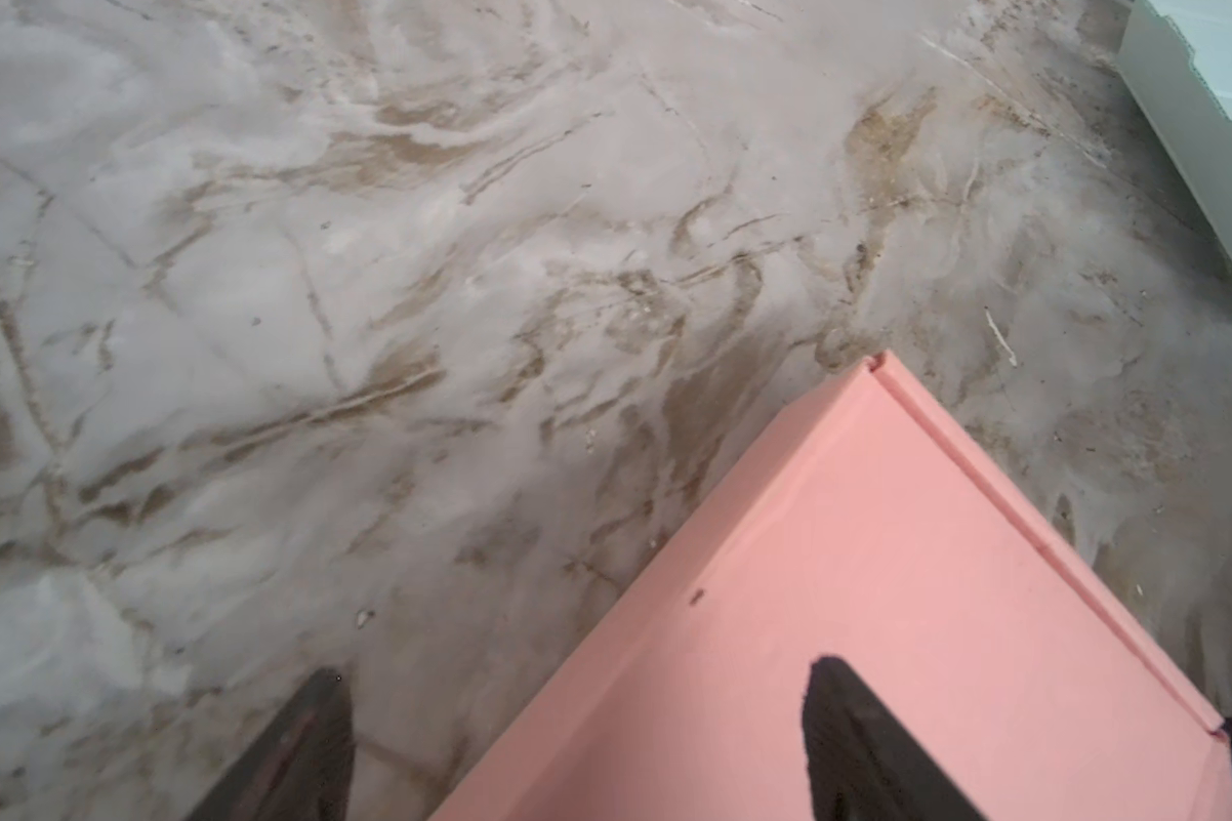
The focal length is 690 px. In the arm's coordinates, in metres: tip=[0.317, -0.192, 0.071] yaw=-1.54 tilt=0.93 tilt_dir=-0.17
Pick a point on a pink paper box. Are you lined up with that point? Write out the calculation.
Pink paper box: pixel (864, 546)
Going straight down, the gripper lands at: (491, 699)
Error right in the picture ≈ 0.068 m
Error up in the picture ≈ 0.026 m
Picture right, in the arm's axes = (cos(yaw), sin(yaw)) = (cos(-1.54), sin(-1.54)) = (0.031, -1.000)
Picture up, in the arm's axes = (-sin(yaw), cos(yaw)) = (1.000, 0.031)
Move = error right · picture right + error up · picture up = 0.068 · (0.031, -1.000) + 0.026 · (1.000, 0.031) = (0.028, -0.067) m
Goal = tip + move = (0.317, -0.192) + (0.028, -0.067) = (0.345, -0.259) m
Length of the move = √(0.028² + (-0.067)²) = 0.073 m
Lined up (within 0.02 m)? 0.073 ≥ 0.02, so no
